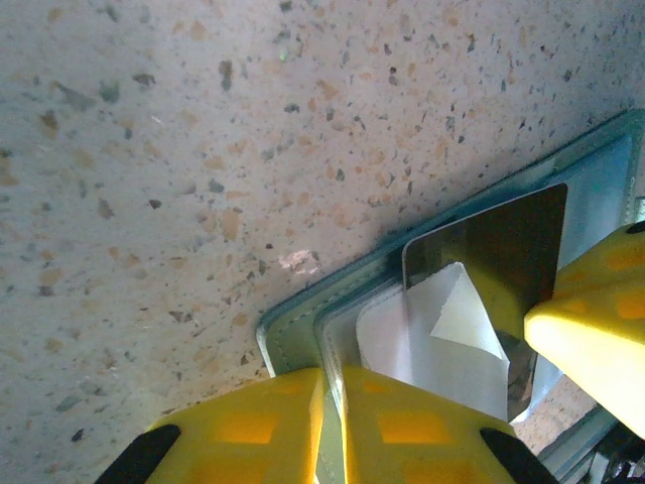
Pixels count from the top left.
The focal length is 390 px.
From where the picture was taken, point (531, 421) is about 0.19 m away.
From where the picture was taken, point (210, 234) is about 0.07 m away.
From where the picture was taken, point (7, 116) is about 0.05 m away.
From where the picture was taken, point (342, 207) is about 0.08 m away.
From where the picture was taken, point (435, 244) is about 0.09 m away.
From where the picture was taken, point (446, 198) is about 0.10 m away.
